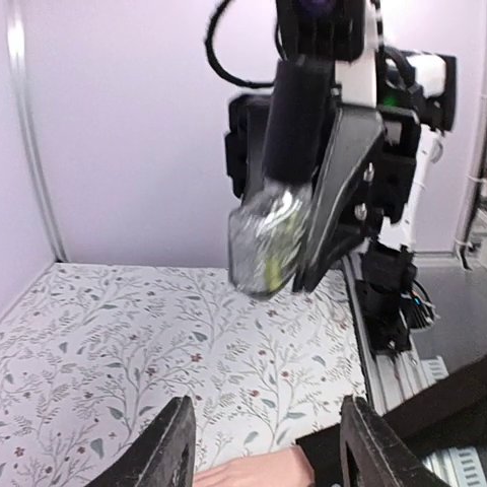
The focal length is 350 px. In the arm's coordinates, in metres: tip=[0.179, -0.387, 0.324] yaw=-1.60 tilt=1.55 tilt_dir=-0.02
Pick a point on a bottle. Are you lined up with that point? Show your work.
Bottle: at (267, 238)
Spot straight below the gripper: below the image
Error right in the image: about 0.000 m
Error up in the image: about 0.027 m
Image right, in the arm's axes = (cos(yaw), sin(yaw)) = (cos(-1.60), sin(-1.60)) = (-0.029, -1.000)
Image up, in the arm's axes = (-sin(yaw), cos(yaw)) = (1.000, -0.029)
Move = error right * image right + error up * image up = 0.000 * (-0.029, -1.000) + 0.027 * (1.000, -0.029) = (0.027, -0.001) m
Goal = tip + move = (0.179, -0.387) + (0.027, -0.001) = (0.206, -0.388) m
Distance to move = sqrt(0.027^2 + (-0.001)^2) = 0.027 m
Lined up (within 0.02 m)? 0.027 >= 0.02, so no
